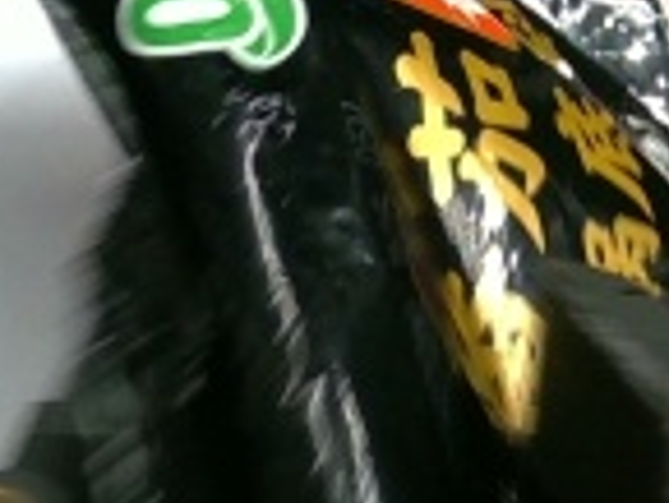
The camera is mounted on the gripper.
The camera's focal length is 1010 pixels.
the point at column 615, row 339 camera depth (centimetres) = 8.5
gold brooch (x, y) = gold brooch not found
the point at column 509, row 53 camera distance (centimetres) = 12.1
